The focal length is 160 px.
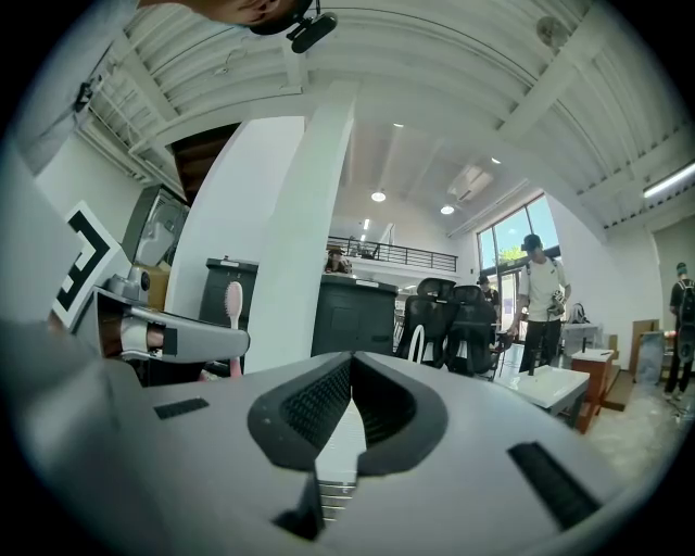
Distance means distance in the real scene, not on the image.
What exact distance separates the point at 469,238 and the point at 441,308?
634.8 centimetres

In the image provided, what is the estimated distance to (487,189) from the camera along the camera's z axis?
4250 millimetres

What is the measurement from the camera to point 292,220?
0.616 metres

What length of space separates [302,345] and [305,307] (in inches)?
5.70

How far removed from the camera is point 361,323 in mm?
881

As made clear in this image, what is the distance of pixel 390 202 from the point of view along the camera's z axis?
247.54 inches

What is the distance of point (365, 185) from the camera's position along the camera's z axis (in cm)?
585.5

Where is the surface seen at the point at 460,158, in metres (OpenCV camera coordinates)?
(3.153, -3.311, 3.658)

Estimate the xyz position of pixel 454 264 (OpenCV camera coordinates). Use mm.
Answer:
(4319, -329, 6268)

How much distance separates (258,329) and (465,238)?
761.3 cm

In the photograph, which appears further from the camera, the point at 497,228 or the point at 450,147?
the point at 497,228

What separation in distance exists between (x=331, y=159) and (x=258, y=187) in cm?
110.4

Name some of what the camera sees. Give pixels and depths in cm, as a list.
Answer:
- toothbrush [232, 310]: 13.6 cm

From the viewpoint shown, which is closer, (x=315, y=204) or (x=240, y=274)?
(x=315, y=204)

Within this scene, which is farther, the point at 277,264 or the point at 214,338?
the point at 277,264

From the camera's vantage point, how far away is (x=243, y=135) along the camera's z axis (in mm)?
1031

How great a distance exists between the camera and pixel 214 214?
0.951 m

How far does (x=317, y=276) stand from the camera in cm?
74.0
